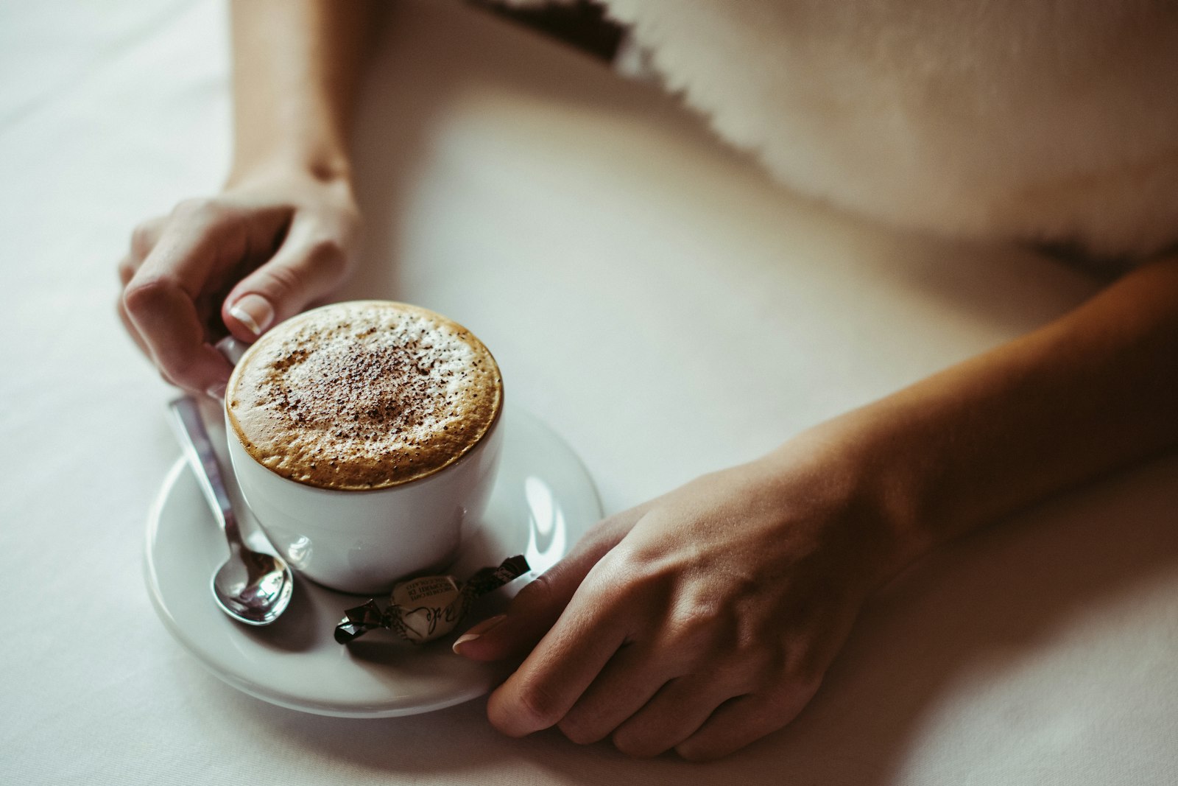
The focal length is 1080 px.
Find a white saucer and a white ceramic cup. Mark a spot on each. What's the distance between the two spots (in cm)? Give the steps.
White saucer: at (315, 612), depth ~ 35.3 cm
White ceramic cup: at (369, 518), depth ~ 32.7 cm
Offset across the image ~ 4.1 cm
Depth offset = 35.3 - 32.7 = 2.6 cm
Distance = sqrt(offset across the image**2 + depth offset**2) = sqrt(4.1**2 + 2.6**2) = 4.9 cm
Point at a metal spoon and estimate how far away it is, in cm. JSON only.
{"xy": [245, 566], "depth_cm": 36.0}
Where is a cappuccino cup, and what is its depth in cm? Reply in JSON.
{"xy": [364, 440], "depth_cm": 33.2}
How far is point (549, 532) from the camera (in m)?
0.382
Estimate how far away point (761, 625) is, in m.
0.337
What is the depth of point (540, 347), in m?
0.458
